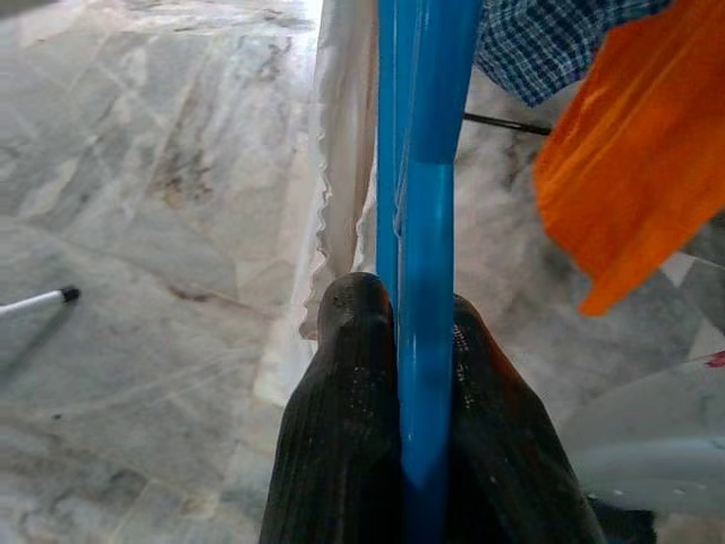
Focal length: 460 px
Weighing the spot at <560, 376> against the spot at <136, 147> for camera distance, the nearer is the spot at <560, 376>.
The distance between the lens and the spot at <83, 385> is 736 mm.
The camera is separated from the spot at <272, 279> by 871 mm.
The distance from the camera to the spot at <630, 439> comes out to 286 mm.
